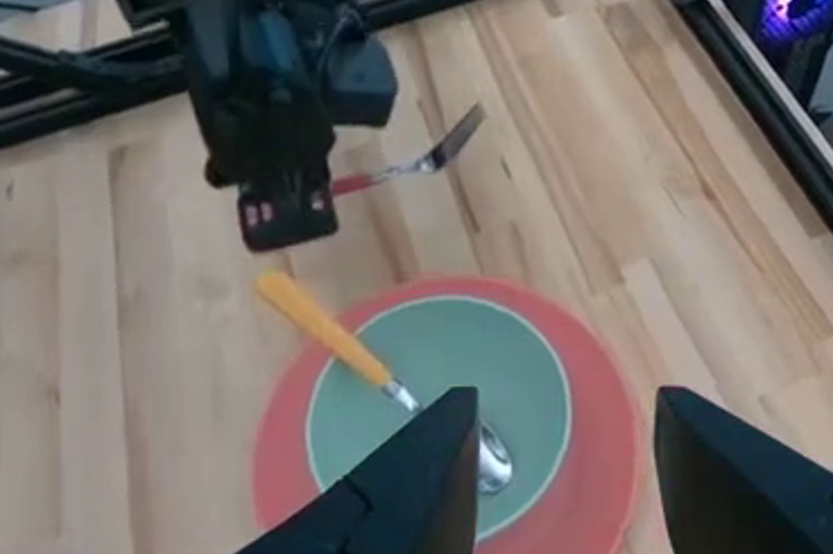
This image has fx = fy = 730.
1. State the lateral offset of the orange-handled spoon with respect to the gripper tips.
141 mm to the left.
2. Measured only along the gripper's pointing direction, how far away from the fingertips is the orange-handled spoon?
294 mm.
